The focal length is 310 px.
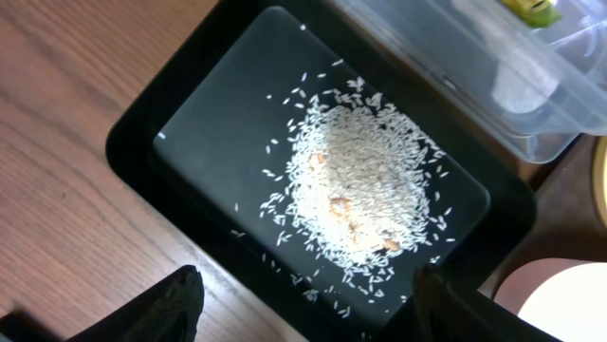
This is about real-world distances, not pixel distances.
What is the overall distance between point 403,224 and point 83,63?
296 millimetres

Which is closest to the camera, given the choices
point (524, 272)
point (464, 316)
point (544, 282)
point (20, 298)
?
point (464, 316)

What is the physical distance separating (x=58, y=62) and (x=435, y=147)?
12.62 inches

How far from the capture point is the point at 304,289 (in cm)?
25.7

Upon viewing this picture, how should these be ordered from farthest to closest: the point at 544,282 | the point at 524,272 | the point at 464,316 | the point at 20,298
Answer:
the point at 20,298
the point at 524,272
the point at 544,282
the point at 464,316

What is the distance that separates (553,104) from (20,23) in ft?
1.313

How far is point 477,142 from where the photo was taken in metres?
0.224

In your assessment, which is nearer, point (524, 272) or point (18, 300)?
point (524, 272)

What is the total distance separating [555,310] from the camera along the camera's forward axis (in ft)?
0.731

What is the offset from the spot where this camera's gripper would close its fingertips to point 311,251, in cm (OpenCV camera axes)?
(0.6, 3.2, 16.0)

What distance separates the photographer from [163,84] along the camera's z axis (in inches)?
8.67

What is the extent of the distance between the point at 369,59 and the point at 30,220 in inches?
12.19

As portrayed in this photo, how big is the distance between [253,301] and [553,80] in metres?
0.255

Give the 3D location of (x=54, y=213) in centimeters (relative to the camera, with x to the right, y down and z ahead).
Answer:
(-21.3, 3.5, 25.8)

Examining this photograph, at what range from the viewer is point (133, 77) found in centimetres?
25.3

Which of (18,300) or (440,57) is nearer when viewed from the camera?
(440,57)

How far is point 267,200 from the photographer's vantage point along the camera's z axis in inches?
9.98

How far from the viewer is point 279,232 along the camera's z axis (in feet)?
0.836

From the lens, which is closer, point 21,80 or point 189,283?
point 189,283

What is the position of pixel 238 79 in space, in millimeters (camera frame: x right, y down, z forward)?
(-55, -75, 250)

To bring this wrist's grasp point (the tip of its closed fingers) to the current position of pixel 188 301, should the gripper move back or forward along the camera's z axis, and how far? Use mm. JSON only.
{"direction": "back", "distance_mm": 26}

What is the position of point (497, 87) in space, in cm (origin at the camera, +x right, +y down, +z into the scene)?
(14.6, -6.4, 23.2)

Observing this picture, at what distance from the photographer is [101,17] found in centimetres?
25.2

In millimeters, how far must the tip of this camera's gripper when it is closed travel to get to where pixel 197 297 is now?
33

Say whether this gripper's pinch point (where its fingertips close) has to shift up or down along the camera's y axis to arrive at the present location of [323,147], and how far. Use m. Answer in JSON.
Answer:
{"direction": "up", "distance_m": 0.053}

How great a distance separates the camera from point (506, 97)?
23.1 cm

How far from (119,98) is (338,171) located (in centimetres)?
19.0
